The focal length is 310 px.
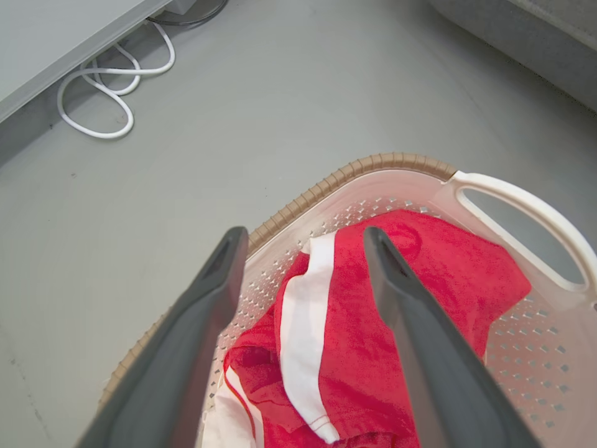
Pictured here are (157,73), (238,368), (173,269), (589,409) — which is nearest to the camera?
(589,409)

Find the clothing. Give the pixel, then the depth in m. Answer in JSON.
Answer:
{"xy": [353, 336], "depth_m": 0.228}

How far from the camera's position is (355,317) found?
0.229 meters

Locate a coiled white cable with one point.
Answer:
(105,93)

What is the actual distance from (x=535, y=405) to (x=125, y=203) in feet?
1.494

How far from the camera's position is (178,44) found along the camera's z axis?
0.472 m

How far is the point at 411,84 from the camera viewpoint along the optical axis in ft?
1.325

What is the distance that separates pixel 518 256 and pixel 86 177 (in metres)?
0.490

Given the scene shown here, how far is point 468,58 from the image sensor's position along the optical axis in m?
0.407

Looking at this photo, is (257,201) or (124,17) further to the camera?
(124,17)

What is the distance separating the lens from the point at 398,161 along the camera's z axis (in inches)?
8.05

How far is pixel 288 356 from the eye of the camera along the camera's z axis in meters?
0.234

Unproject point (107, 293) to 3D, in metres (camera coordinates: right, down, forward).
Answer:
(-0.219, 0.080, 0.359)

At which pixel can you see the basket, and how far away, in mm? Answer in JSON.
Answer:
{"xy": [390, 161], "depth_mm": 206}

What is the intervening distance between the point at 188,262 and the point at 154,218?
0.075 metres

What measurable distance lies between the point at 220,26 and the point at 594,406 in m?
0.602

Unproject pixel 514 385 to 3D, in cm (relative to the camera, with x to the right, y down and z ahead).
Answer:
(16.4, 12.3, 22.1)

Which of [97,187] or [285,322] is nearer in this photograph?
[285,322]

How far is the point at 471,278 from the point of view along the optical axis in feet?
0.645

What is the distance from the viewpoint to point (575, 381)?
0.175 metres
